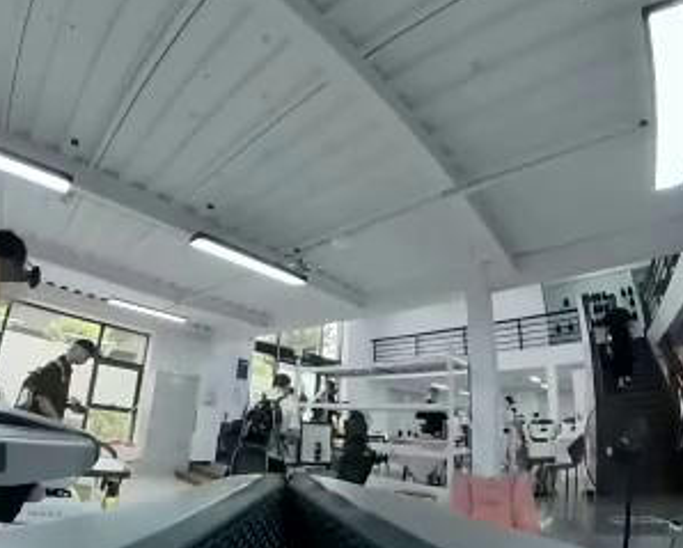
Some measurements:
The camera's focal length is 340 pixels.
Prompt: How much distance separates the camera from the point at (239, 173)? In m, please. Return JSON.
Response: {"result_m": 2.48}

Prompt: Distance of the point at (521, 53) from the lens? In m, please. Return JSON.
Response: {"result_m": 1.56}

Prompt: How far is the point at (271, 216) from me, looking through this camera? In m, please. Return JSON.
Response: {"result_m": 3.04}

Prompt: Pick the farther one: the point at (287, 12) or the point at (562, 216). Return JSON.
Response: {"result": "point at (562, 216)"}

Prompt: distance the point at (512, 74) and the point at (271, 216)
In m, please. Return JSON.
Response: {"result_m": 2.11}

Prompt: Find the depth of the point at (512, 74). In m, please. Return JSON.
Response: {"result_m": 1.68}

